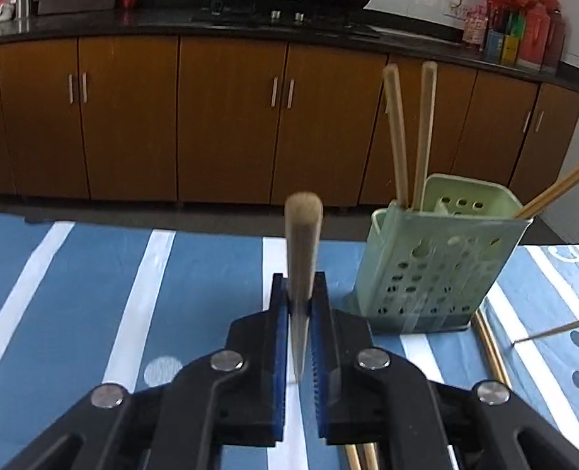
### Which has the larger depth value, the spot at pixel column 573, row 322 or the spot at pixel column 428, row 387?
spot at pixel column 573, row 322

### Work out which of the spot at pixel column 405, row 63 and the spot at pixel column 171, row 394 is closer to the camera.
spot at pixel column 171, row 394

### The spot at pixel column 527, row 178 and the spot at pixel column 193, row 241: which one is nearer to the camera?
spot at pixel column 193, row 241

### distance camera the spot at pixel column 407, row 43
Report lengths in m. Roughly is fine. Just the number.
1.37

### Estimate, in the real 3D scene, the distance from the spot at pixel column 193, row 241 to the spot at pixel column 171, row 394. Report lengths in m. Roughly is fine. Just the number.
0.38

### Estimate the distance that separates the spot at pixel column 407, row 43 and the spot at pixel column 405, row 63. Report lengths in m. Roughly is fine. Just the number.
0.16

